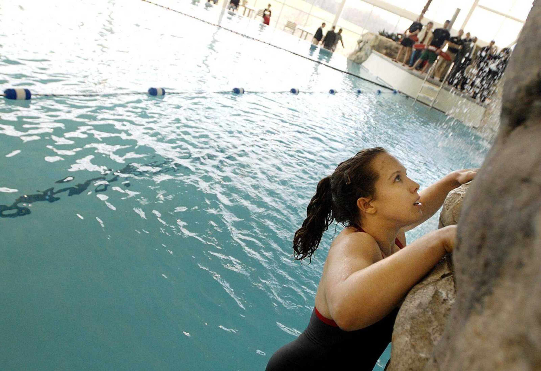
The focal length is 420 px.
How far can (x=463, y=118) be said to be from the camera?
15.0 m

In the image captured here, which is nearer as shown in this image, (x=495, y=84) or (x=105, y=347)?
(x=105, y=347)

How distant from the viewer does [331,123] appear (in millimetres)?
8031

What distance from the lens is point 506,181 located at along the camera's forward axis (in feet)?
2.07

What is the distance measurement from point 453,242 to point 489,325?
55cm

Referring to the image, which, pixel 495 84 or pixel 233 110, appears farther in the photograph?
pixel 495 84

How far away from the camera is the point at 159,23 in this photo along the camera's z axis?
1336 cm

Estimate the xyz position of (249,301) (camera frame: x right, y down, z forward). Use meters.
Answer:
(-0.14, 0.77, 2.77)

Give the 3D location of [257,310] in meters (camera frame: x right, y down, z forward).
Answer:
(-0.08, 0.82, 2.74)

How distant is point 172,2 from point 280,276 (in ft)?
74.3

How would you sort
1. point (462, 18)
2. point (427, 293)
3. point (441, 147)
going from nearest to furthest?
point (427, 293) → point (441, 147) → point (462, 18)

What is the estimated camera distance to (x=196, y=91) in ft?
23.3

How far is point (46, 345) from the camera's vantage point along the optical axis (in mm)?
1970

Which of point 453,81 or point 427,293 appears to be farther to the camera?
point 453,81

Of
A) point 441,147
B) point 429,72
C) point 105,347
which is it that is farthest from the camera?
point 429,72

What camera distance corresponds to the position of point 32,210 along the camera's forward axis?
112 inches

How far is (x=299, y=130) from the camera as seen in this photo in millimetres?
6844

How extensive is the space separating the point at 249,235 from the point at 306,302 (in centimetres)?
76

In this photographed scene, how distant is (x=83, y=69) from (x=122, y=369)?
533cm

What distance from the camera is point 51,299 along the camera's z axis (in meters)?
2.21

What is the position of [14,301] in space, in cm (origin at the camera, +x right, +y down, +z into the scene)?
(-130, 59, 212)

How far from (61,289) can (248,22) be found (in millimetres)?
26599

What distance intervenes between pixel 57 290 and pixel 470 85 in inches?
672
